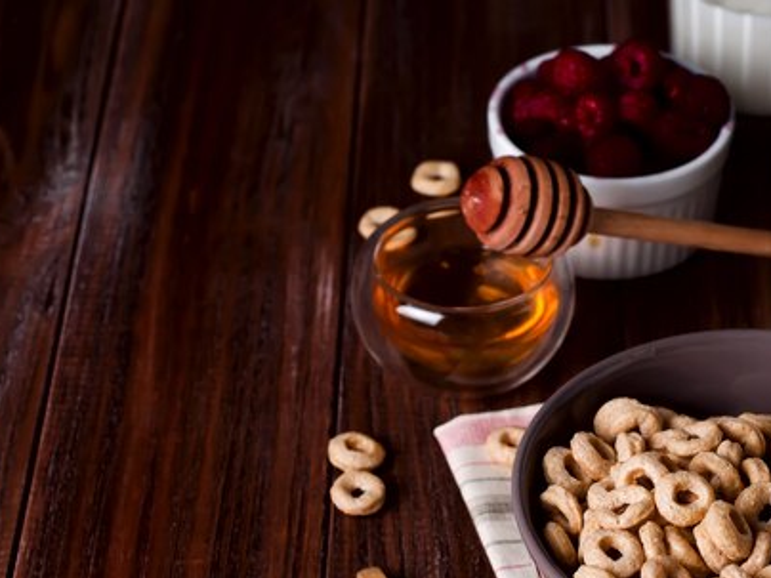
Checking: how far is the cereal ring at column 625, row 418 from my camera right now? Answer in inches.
The camera is 31.7 in from the cereal ring at column 625, row 418.
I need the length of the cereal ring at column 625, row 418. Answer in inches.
close to 0.8 in
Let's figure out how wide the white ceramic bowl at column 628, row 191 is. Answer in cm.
9.1 cm
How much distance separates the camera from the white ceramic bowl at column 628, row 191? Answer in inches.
Depth: 35.3 in.
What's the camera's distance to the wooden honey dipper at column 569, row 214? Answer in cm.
Its depth is about 84.7 cm.
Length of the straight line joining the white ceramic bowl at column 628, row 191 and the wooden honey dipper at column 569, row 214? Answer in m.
The distance is about 0.056 m.
